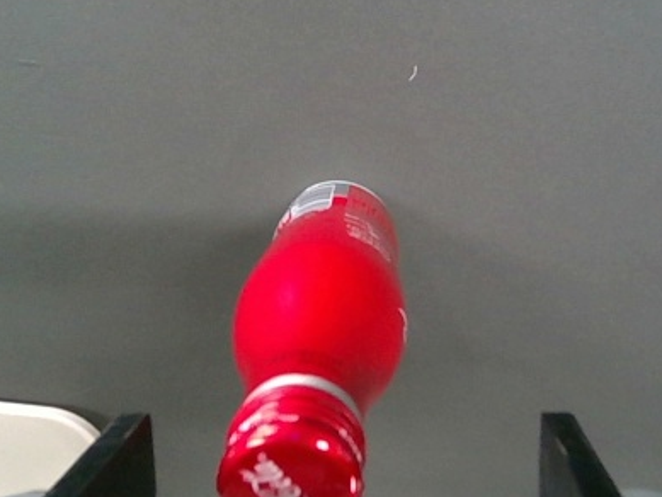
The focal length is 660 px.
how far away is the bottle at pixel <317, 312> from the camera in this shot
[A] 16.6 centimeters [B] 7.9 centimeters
A
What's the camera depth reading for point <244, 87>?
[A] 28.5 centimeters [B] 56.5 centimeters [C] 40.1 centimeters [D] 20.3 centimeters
A
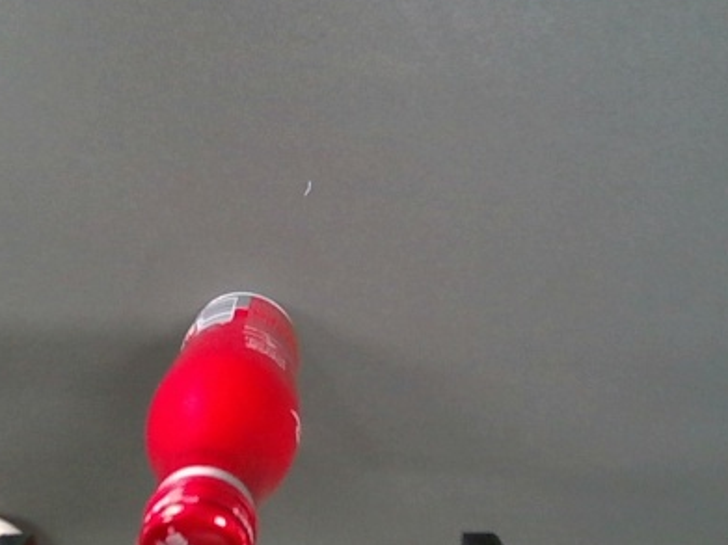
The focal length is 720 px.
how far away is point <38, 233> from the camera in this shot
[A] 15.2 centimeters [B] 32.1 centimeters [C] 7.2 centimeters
B
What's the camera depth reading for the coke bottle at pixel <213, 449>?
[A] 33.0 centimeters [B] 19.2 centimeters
B
